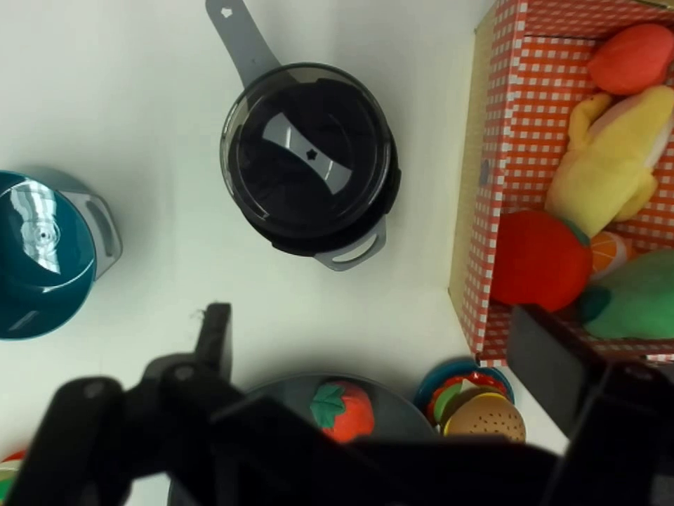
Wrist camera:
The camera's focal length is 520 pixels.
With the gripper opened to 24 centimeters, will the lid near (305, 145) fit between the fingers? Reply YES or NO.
YES
